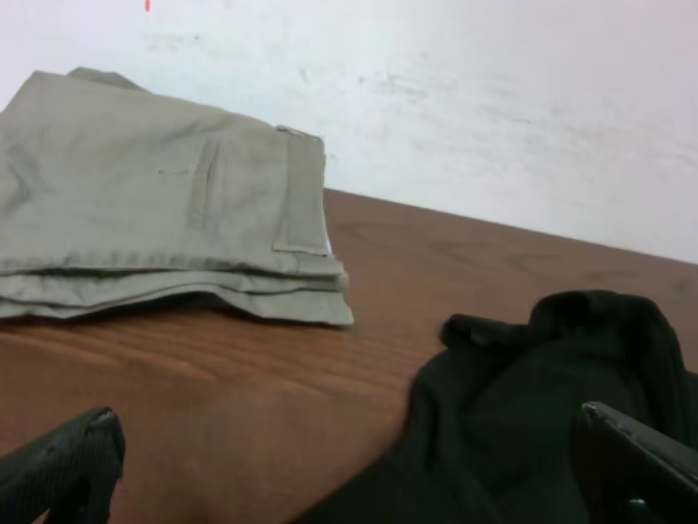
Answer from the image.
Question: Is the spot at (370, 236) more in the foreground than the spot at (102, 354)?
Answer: No

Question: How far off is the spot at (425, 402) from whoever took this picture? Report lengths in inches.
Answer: It's roughly 13.2 inches from the lens.

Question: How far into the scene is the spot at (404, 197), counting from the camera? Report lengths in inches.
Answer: Roughly 24.8 inches from the viewpoint.

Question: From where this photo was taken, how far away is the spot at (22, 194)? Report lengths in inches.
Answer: Depth: 12.7 inches.

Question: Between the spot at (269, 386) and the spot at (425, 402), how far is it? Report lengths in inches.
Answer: ~4.3 inches

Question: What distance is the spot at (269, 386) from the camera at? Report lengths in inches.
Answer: The camera is 12.6 inches from the spot at (269, 386).

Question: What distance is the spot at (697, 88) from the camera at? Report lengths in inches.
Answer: Close to 22.3 inches.

